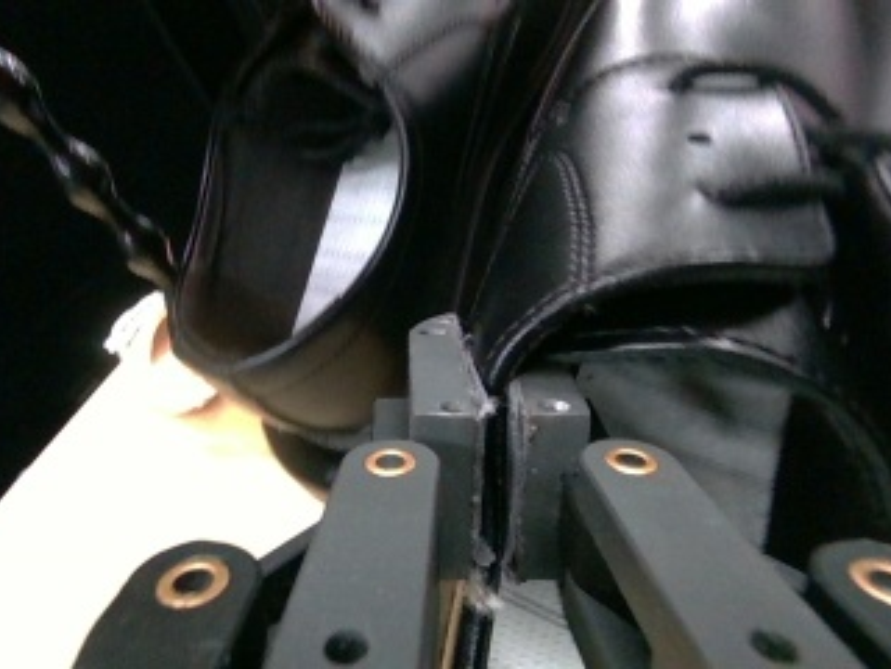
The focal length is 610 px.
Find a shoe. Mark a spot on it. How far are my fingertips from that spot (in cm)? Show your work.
Where the fingertips would meet: at (472, 369), depth ≈ 11.2 cm
Shoe: at (324, 115), depth ≈ 22.3 cm
Forward = object depth - fingertip depth = 22.3 - 11.2 = 11.1 cm
Right of the fingertips ≈ -4.6 cm
Down from the fingertips ≈ -8.7 cm
Straight-line distance = √(forward² + right² + down²) = √(11.1² + (-4.6)² + (-8.7)²) = 14.8 cm
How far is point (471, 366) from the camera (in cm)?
9.6
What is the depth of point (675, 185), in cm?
9.1
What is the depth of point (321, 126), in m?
0.23
